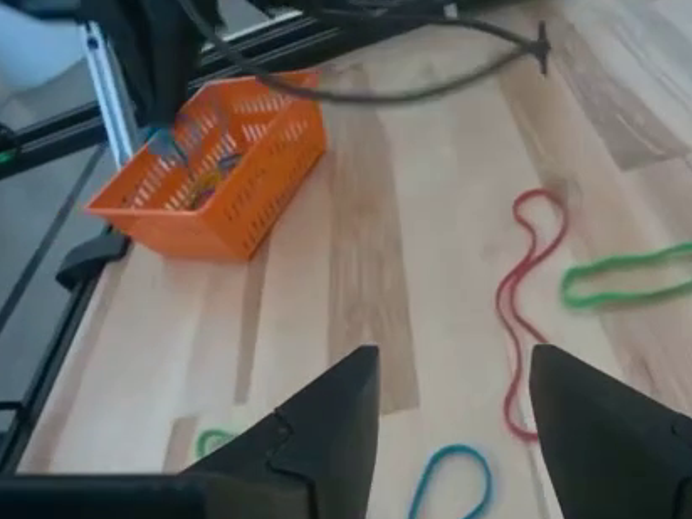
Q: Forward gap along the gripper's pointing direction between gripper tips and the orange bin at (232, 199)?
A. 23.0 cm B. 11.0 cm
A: A.
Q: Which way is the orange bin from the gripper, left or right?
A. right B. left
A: B.
